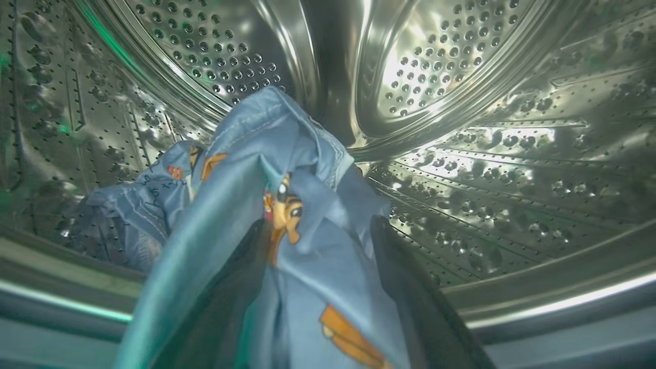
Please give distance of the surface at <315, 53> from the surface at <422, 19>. 11.1 cm
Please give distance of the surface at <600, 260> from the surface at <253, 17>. 32.0 cm
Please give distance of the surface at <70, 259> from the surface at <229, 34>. 26.0 cm
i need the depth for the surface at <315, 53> 26.2 cm
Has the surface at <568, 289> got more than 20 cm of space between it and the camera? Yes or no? no
